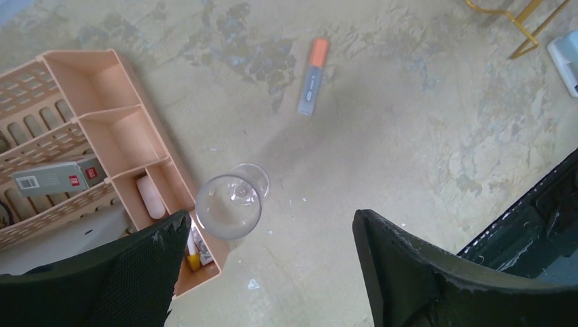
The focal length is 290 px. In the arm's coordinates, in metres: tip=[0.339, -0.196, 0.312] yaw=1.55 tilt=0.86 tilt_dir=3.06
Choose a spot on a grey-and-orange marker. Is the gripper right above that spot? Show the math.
Grey-and-orange marker: at (320, 49)
Going straight down, the gripper lands at: (273, 187)
Gap right in the image ≈ 0.069 m
Gap up in the image ≈ 0.206 m
Image right, in the arm's axes = (cos(yaw), sin(yaw)) = (cos(1.55), sin(1.55)) = (0.021, 1.000)
Image up, in the arm's axes = (-sin(yaw), cos(yaw)) = (-1.000, 0.021)
Move = gap right · image right + gap up · image up = 0.069 · (0.021, 1.000) + 0.206 · (-1.000, 0.021) = (-0.205, 0.073) m
Goal = tip + move = (0.339, -0.196) + (-0.205, 0.073) = (0.134, -0.123) m
Distance to move = √((-0.205)² + 0.073²) = 0.218 m
Lined up (within 0.02 m)? 0.218 ≥ 0.02, so no
